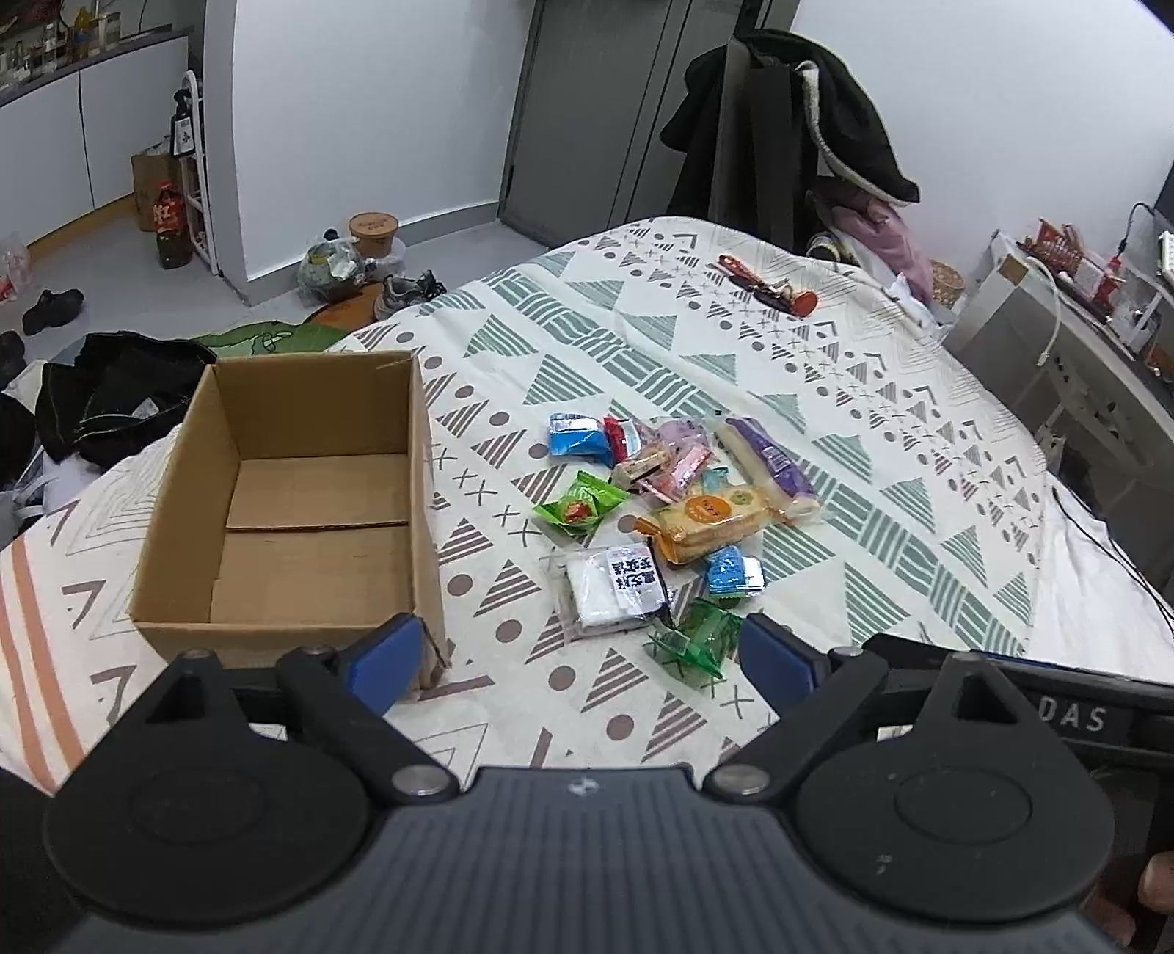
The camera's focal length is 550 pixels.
Of the small blue packet at pixel column 733, row 574 and the purple-wrapped roll, which lies nearer to the camera?
=> the small blue packet
I'm about to grab the orange biscuit pack. How wide is it?
=> approximately 4.2 centimetres
Estimate the distance from the camera to the patterned bedspread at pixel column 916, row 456.
=> approximately 51.6 centimetres
Tell me how far into the scene the bright green packet at pixel column 580, row 505 sits, measured from the camera.
=> approximately 37.1 centimetres
How much distance separates the camera from the cardboard box?
=> approximately 35.2 centimetres
